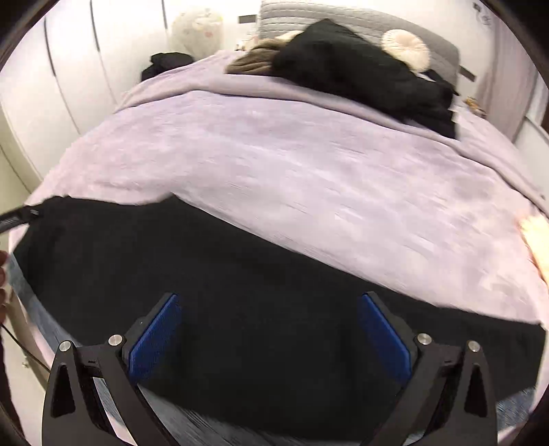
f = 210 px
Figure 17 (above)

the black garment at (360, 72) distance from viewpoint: 0.282 m
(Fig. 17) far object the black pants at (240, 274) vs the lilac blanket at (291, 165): the lilac blanket
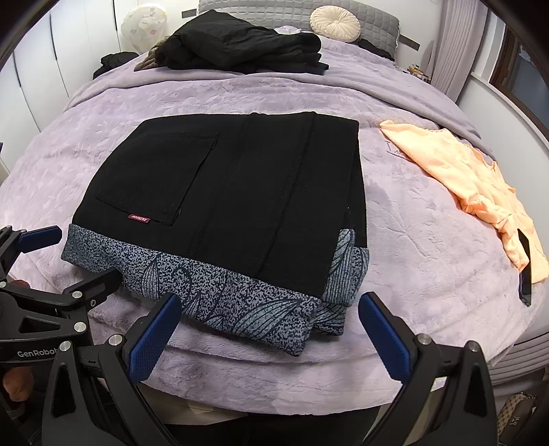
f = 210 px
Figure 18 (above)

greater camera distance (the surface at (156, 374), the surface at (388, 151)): the surface at (388, 151)
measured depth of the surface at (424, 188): 0.211 m
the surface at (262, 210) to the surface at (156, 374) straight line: 0.152 m
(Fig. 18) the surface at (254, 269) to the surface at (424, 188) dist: 0.240 m
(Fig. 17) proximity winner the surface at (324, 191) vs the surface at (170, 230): the surface at (170, 230)
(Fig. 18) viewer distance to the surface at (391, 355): 0.066 m
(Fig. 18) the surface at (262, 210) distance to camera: 0.129 m
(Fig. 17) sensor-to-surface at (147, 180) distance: 0.235 m
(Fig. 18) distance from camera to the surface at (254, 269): 0.117 m
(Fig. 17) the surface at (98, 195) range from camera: 0.230 m
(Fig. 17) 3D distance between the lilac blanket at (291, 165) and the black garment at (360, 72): 0.272 m
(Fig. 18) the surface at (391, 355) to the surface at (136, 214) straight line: 0.178 m
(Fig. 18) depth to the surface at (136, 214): 0.135 m
